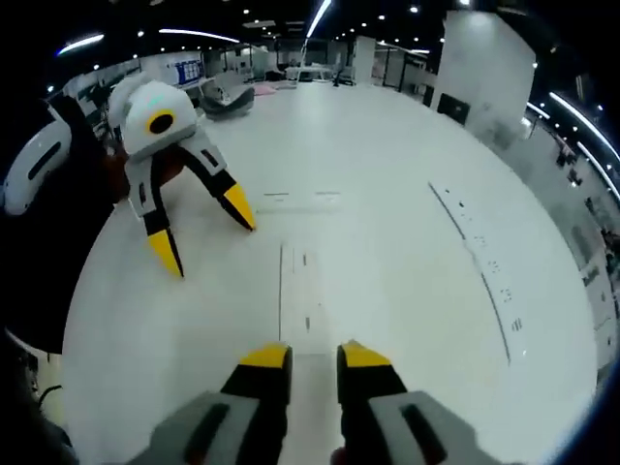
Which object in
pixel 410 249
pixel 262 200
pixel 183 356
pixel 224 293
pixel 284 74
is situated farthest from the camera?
pixel 284 74

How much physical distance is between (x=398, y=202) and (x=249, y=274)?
0.207m

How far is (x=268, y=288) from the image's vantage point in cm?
17.4

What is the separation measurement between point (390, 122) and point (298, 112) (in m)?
0.278

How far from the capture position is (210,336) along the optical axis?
0.468 feet

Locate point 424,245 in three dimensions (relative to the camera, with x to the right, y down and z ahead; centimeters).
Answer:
(13.0, -0.2, 21.1)

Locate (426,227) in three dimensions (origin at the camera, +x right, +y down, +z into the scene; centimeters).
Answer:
(14.5, -2.5, 22.9)

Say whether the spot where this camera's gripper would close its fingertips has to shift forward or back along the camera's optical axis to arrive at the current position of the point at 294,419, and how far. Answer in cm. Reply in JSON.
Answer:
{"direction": "back", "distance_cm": 2.0}

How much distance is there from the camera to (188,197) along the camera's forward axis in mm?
251

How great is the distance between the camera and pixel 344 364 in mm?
85

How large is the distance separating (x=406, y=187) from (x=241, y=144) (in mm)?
312

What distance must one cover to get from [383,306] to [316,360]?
0.073 metres

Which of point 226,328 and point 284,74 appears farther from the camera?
point 284,74

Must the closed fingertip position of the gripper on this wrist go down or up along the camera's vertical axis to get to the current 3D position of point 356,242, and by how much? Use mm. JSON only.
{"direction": "up", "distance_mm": 60}

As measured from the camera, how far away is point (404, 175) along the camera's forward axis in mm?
302

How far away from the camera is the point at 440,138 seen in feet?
1.615

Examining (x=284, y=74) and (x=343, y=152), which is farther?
(x=284, y=74)

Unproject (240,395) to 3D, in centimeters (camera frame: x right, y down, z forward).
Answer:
(-2.8, 5.8, 6.2)

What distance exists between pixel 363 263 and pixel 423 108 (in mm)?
1197

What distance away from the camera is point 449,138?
20.40 inches

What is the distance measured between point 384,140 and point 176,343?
0.497 meters

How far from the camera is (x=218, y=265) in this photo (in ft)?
0.606

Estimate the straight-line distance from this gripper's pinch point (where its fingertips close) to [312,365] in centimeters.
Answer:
3.5

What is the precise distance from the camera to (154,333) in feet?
0.442

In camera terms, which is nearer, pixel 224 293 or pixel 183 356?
pixel 183 356

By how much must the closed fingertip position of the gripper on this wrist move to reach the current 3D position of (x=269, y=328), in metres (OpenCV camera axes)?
(-0.044, 0.009, 0.024)

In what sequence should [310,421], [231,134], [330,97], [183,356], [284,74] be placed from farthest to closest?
[284,74], [330,97], [231,134], [183,356], [310,421]
